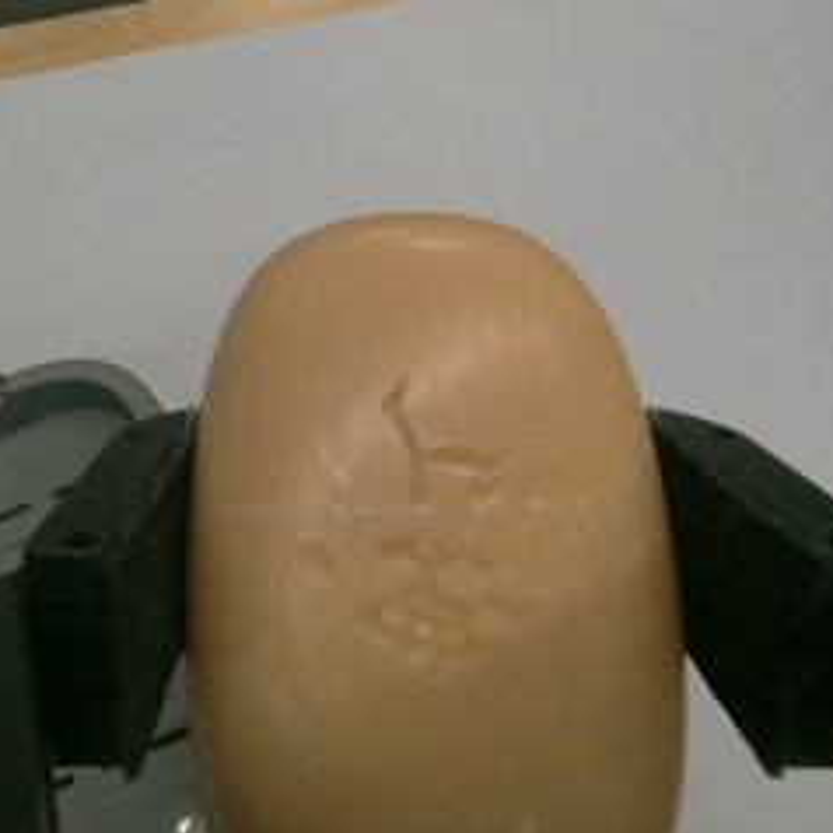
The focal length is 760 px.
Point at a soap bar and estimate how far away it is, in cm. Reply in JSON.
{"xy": [435, 642], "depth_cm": 7.1}
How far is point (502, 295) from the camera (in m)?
0.085
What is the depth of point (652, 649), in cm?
7.5
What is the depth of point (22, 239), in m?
0.280
